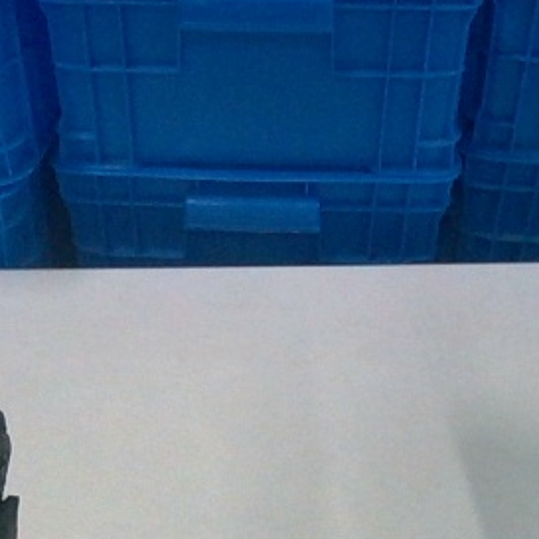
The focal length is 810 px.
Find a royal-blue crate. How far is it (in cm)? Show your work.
Pixel: (299, 58)
Endpoints: (50, 24), (468, 24)
Size in pixels = 468 - 50 = 418 px
Actual size ≈ 29.0 cm
Depth = focal length * actual size / size in pixels = 810 * 29.0 / 418 = 56.2 cm
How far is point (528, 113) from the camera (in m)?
0.625
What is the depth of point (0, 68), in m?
0.543
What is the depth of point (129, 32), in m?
0.556
